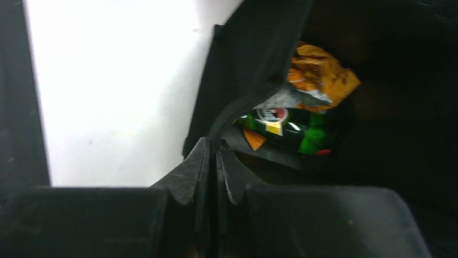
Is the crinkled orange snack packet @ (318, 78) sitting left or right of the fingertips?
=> right
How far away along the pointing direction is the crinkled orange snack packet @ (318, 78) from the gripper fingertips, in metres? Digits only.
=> 0.223
